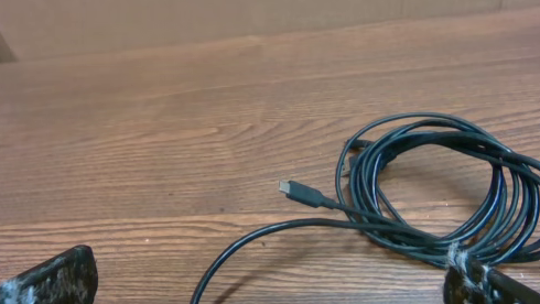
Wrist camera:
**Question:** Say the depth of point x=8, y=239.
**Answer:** about 0.307 m

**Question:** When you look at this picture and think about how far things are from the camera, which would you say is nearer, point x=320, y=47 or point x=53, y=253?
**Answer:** point x=53, y=253

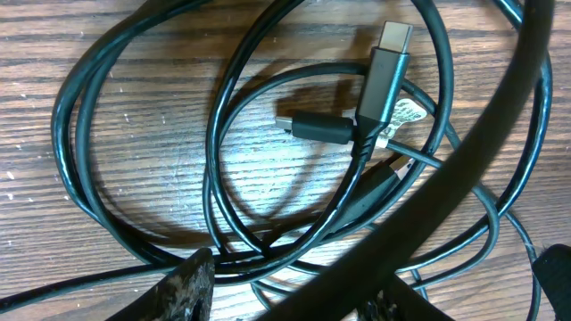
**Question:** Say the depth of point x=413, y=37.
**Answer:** about 0.099 m

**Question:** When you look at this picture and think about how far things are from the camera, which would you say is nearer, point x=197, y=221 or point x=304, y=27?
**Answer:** point x=304, y=27

